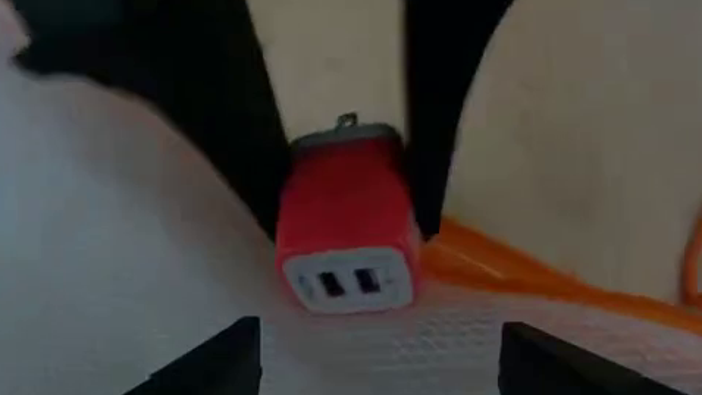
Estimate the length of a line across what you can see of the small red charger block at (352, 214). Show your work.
Physical size: about 3.2 cm
Edges: (281, 214), (413, 214)
Size in pixels = 413 - 281 = 132 px
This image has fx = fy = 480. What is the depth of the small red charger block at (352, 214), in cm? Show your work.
Distance = focal length * physical size / size in pixels = 480 * 3.2 / 132 = 11.6 cm
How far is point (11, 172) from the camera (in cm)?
16.2
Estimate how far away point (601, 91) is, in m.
0.174
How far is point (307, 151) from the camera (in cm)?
12.5
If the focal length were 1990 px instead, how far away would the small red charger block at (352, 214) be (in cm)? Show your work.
Distance = focal length * physical size / size in pixels = 1990 * 3.2 / 132 = 48.2 cm
